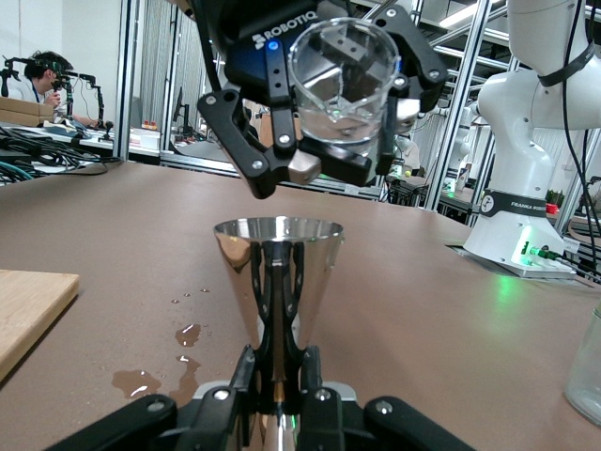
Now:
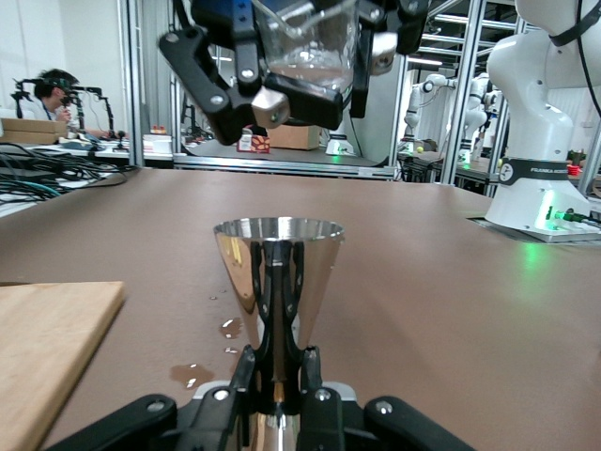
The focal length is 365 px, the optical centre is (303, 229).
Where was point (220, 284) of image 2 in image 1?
[184, 287]
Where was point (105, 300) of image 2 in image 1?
[56, 293]
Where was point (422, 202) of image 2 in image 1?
[403, 225]
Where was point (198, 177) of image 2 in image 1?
[182, 176]
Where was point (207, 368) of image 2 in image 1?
[154, 376]
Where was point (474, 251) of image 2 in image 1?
[449, 278]
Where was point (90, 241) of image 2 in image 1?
[55, 229]
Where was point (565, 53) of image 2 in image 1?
[551, 94]
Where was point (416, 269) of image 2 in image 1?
[389, 291]
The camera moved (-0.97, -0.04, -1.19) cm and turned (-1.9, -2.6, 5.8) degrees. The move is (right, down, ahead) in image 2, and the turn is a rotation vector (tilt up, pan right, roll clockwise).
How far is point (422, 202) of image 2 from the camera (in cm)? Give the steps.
Match in image 1: (403, 225)
Lens distortion: small
Corrected for the turn = (403, 225) rotated by (1.9, 2.6, -5.8) degrees = (420, 202)
Disparity in x = 420 - 422 = -2 px, too small to triangulate
Depth ≈ 103.7 cm
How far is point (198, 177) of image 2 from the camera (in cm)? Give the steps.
Match in image 1: (182, 176)
Lens distortion: small
Corrected for the turn = (182, 176) rotated by (1.9, 2.6, -5.8) degrees = (194, 176)
Disparity in x = 194 - 198 = -4 px, too small to triangulate
Depth ≈ 122.4 cm
